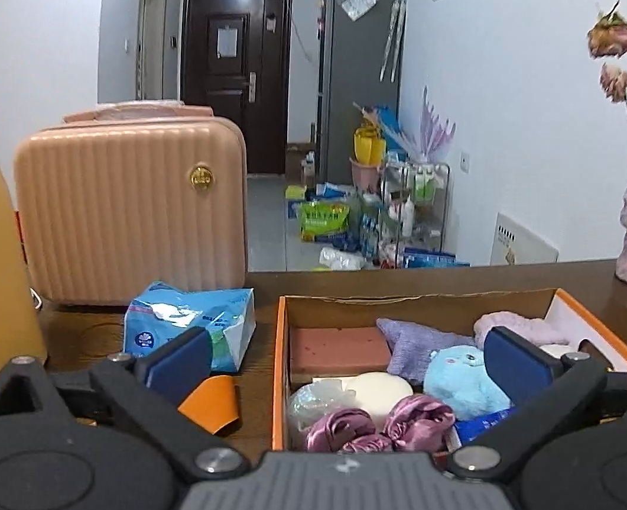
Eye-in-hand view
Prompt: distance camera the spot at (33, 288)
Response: 53.3 centimeters

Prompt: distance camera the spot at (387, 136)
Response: 269.9 centimeters

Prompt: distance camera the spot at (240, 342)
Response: 45.1 centimeters

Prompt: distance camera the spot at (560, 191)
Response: 121.3 centimeters

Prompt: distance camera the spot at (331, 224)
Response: 294.3 centimeters

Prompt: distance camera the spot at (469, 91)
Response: 185.2 centimeters

